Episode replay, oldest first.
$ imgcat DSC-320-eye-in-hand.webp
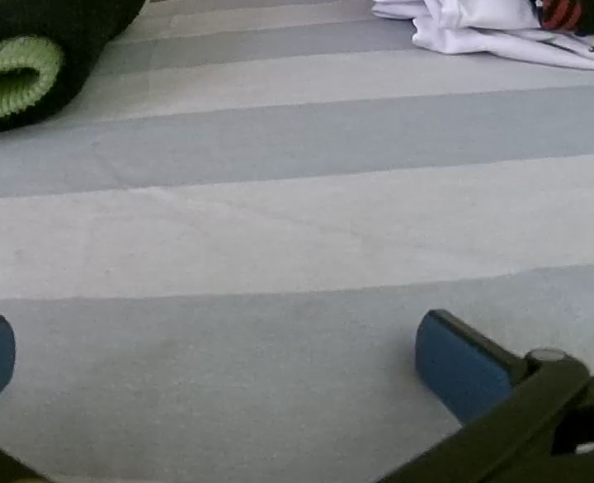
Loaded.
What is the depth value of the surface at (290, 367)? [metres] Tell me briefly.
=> Approximately 0.157 metres.
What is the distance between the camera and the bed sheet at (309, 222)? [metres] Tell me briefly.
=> That's 0.204 metres.
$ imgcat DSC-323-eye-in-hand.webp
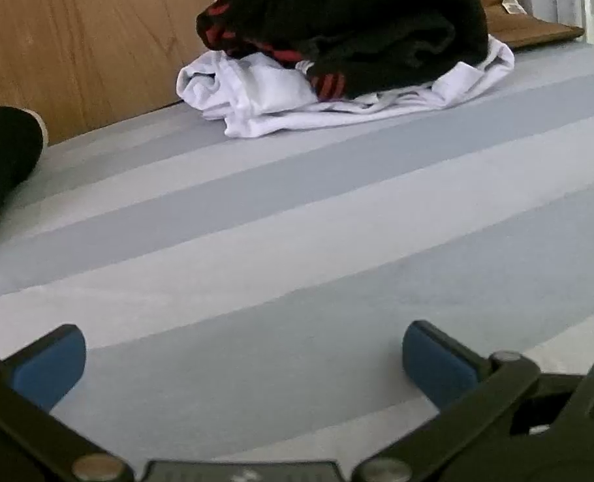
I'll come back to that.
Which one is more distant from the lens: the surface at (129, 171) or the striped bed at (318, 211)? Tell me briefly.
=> The surface at (129, 171) sits farther back.
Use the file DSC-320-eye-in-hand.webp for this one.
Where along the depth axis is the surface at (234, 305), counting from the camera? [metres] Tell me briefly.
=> Close to 0.176 metres.
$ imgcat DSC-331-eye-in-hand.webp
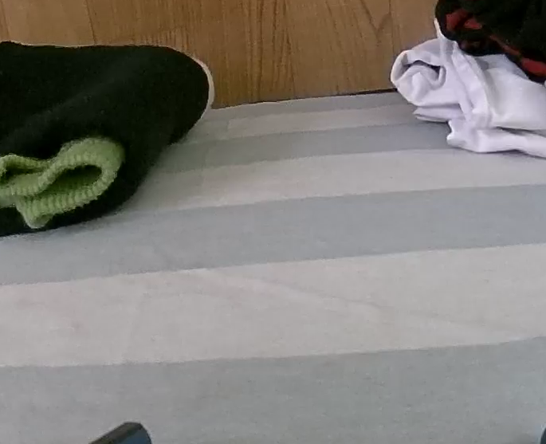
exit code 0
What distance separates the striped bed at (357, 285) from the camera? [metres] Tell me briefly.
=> The camera is 0.220 metres from the striped bed at (357, 285).
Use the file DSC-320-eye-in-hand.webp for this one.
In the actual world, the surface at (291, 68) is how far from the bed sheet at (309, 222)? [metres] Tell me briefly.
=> approx 0.132 metres
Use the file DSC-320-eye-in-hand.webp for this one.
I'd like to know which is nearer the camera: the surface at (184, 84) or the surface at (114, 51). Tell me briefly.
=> The surface at (184, 84).
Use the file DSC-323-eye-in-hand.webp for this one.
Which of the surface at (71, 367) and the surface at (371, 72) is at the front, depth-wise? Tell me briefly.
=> The surface at (71, 367) is in front.
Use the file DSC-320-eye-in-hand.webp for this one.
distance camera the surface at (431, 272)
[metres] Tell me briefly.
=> The surface at (431, 272) sits about 0.181 metres away.
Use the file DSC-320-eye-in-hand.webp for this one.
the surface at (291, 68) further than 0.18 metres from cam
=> Yep.
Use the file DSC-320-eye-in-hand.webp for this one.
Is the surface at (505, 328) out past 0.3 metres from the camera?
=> Nope.
